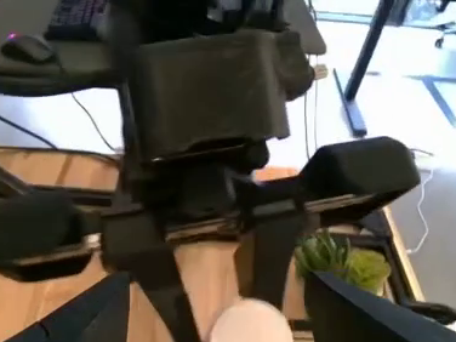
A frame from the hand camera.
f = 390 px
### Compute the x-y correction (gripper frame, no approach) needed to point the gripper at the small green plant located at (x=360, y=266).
right by 21.1 centimeters, down by 17.5 centimeters

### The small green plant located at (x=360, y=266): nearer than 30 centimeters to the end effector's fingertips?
no

